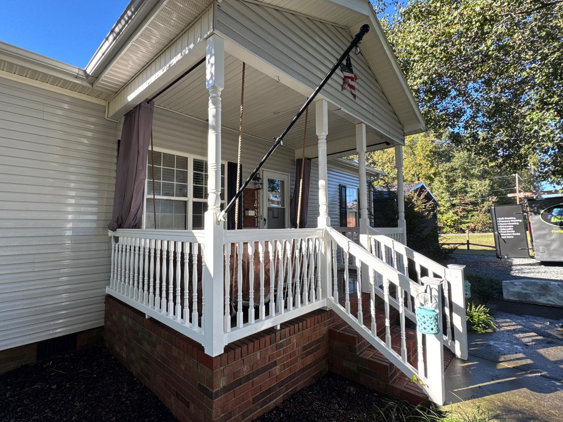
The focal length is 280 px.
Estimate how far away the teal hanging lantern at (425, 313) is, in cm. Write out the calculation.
Endpoints: (425, 292), (428, 334)
Physical size: about 35.5 cm
Size in pixels = sqrt((428 - 425)^2 + (334 - 292)^2) = 42 px
Depth = focal length * physical size / size in pixels = 280 * 35.5 / 42 = 236.7 cm
